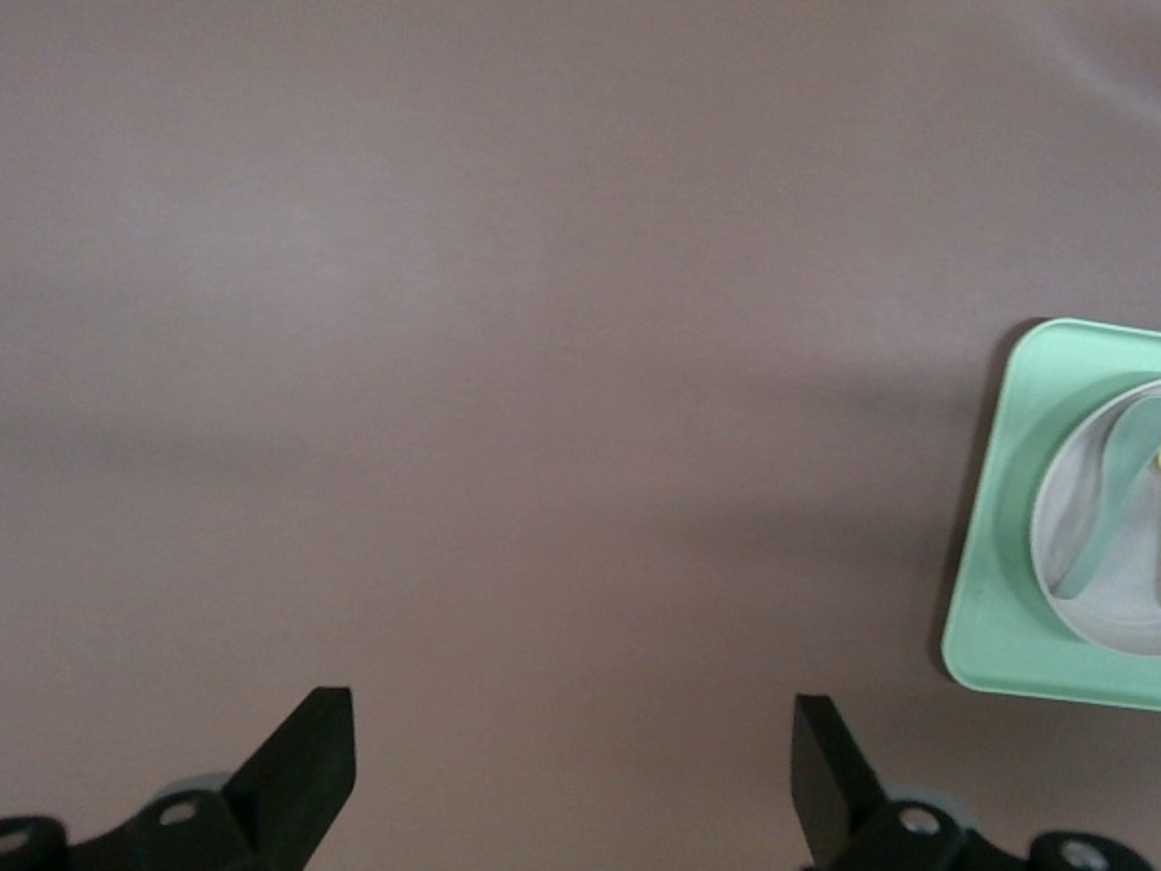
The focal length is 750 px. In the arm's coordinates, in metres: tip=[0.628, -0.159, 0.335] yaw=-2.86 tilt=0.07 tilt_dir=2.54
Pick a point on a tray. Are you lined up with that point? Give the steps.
Tray: pixel (990, 602)
Spot straight below the gripper: (582, 475)
Error right in the picture ≈ 0.284 m
Error up in the picture ≈ -0.097 m
Picture right, in the arm's axes = (cos(yaw), sin(yaw)) = (cos(-2.86), sin(-2.86)) = (-0.961, -0.278)
Picture up, in the arm's axes = (-sin(yaw), cos(yaw)) = (0.278, -0.961)
Move = error right × picture right + error up × picture up = 0.284 × (-0.961, -0.278) + (-0.097) × (0.278, -0.961) = (-0.300, 0.014) m
Goal = tip + move = (0.628, -0.159) + (-0.300, 0.014) = (0.328, -0.145) m
Length of the move = √((-0.300)² + 0.014²) = 0.300 m
Lined up (within 0.02 m)? 0.300 ≥ 0.02, so no
